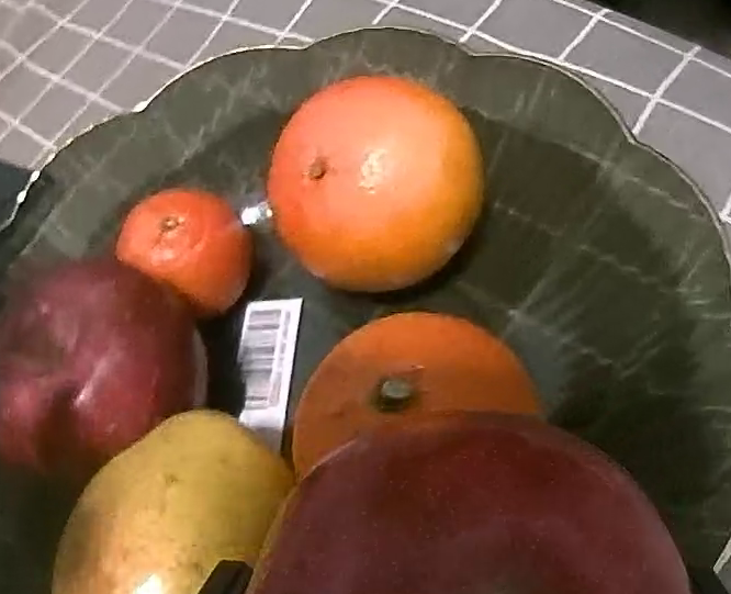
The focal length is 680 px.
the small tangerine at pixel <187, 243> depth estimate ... 20.4cm
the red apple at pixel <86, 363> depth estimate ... 16.2cm
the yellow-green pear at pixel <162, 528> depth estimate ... 12.9cm
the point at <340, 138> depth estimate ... 18.5cm
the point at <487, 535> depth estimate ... 7.5cm
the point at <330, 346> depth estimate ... 21.5cm
